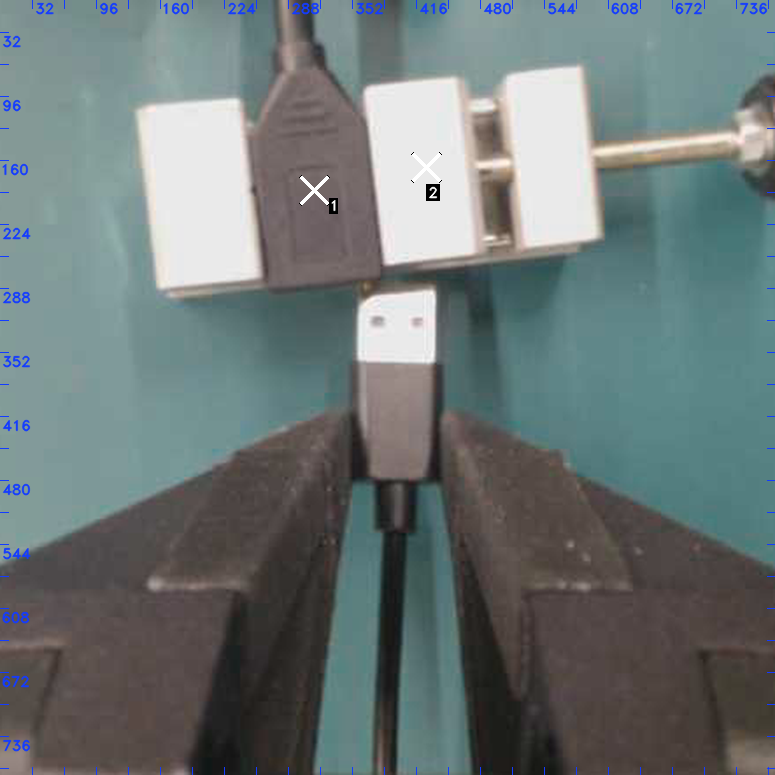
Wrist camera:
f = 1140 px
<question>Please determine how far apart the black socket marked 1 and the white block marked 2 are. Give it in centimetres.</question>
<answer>1.7</answer>
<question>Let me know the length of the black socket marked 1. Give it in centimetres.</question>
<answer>3.5</answer>
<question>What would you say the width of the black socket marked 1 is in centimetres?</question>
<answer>1.7</answer>
